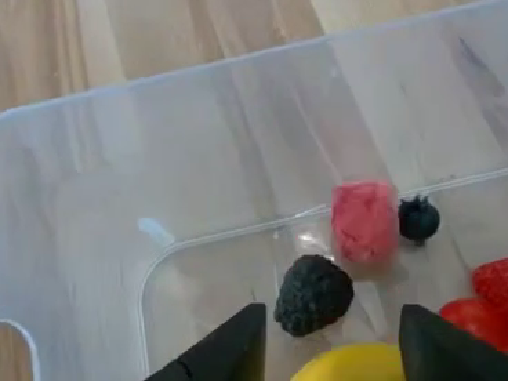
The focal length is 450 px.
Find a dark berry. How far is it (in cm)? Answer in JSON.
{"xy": [312, 293], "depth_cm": 13.5}
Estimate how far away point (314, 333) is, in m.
0.150
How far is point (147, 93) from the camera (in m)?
0.180
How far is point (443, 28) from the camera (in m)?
0.178
